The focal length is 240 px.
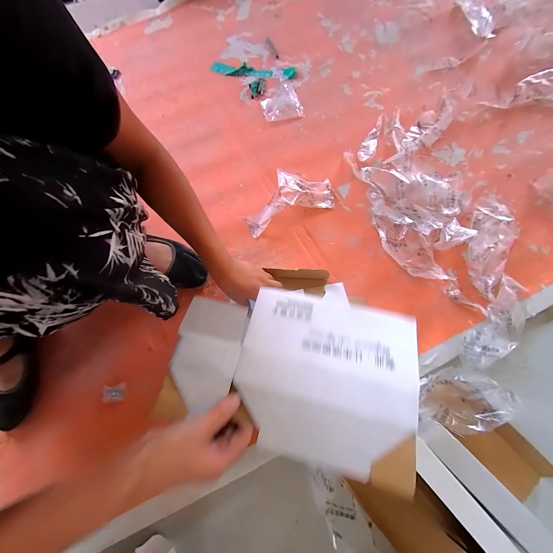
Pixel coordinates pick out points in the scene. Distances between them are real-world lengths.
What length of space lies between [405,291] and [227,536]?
21.99 inches

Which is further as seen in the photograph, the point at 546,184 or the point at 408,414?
the point at 546,184

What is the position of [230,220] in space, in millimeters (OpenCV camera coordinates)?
(-111, -134, 570)

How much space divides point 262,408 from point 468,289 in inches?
20.50

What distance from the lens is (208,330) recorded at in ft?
1.01

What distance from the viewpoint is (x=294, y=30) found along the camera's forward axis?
80.2 centimetres

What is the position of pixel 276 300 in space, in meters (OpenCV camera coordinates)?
(0.000, 0.034, 0.341)

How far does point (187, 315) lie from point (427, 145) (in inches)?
27.39

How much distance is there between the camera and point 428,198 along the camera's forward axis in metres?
0.56

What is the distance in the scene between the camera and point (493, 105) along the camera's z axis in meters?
0.65

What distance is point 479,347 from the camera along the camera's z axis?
466mm

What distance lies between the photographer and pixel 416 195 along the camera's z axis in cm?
56.9

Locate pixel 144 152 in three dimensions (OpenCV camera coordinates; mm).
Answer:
(-185, -174, 333)

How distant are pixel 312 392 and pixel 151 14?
4.106 ft

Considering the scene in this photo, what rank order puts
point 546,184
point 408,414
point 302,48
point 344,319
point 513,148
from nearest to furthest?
1. point 408,414
2. point 344,319
3. point 546,184
4. point 513,148
5. point 302,48

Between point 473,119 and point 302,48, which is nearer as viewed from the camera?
point 473,119

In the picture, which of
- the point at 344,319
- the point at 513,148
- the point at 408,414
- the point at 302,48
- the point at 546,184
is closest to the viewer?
the point at 408,414

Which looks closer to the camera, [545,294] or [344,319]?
[344,319]

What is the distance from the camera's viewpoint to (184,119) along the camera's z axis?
0.67 m

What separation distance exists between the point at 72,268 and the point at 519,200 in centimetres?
85.2

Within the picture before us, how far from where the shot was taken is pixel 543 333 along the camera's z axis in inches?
19.67

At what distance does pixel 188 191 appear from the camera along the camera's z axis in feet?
1.23

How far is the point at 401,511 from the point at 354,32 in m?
1.28
